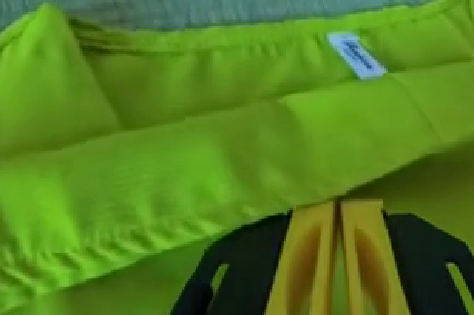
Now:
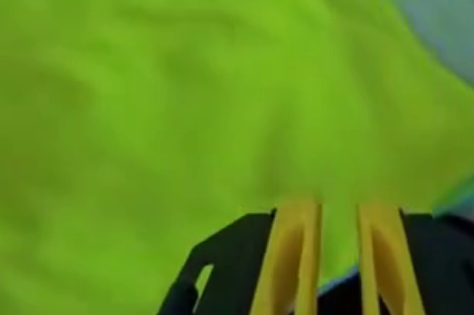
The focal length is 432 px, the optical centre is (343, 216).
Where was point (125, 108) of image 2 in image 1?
out of view
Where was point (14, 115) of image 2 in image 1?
out of view
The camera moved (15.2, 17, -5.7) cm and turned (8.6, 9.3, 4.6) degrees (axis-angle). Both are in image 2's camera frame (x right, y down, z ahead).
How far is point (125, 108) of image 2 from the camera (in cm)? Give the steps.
Match in image 1: out of view, so can't triangulate
Depth by eye ~ 25.9 cm
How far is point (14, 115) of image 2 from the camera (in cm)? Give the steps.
Match in image 1: out of view, so can't triangulate
Depth by eye ~ 20.5 cm
